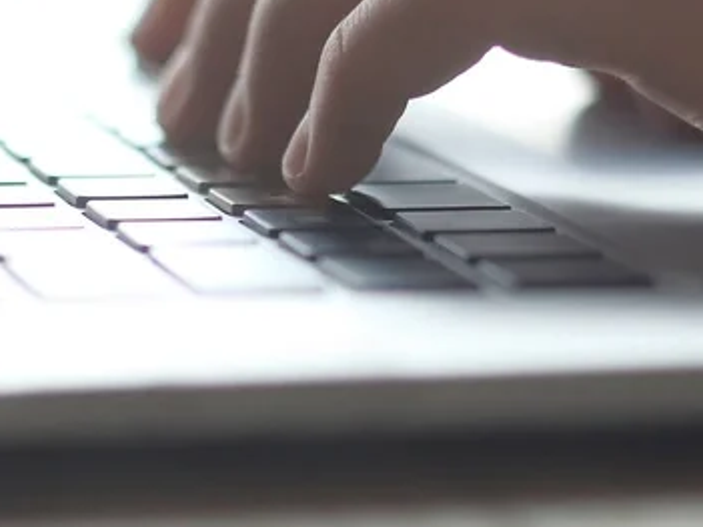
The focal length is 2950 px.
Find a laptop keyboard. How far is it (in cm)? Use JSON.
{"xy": [35, 199], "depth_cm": 35.0}
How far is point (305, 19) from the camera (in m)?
0.379
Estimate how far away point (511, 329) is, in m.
0.298
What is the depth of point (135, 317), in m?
0.300
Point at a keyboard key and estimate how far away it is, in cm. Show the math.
Location: (563, 275)
Endpoints: (481, 271), (651, 281)
Size in the image = √((651 - 481)² + (281 - 271)²) = 170 px
Actual size ≈ 1.8 cm
Depth = focal length · actual size / size in the image = 2950 · 1.8 / 170 = 31.2 cm
